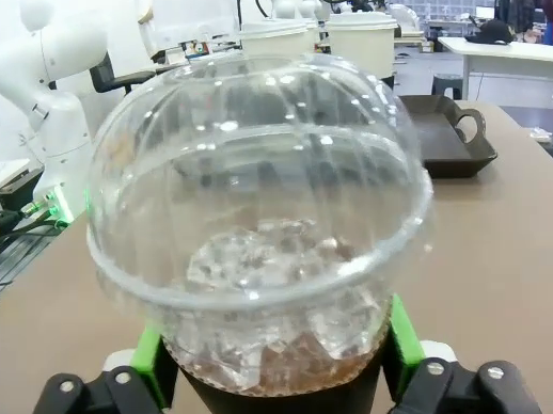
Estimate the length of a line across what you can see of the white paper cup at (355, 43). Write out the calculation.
Real size ≈ 9.5 cm
Edge pixels: (330, 42), (393, 46)
Size in pixels = √((393 − 330)² + (46 − 42)²) = 63 px
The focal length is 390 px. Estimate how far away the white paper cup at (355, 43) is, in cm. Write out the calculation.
Distance = focal length × real size ÷ size in pixels = 390 × 9.5 ÷ 63 = 58.8 cm
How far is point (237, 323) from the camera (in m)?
0.070
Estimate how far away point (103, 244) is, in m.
0.069
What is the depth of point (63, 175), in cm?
63.3
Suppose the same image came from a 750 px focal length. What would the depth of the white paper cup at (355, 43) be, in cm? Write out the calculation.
Distance = focal length × real size ÷ size in pixels = 750 × 9.5 ÷ 63 = 113.1 cm
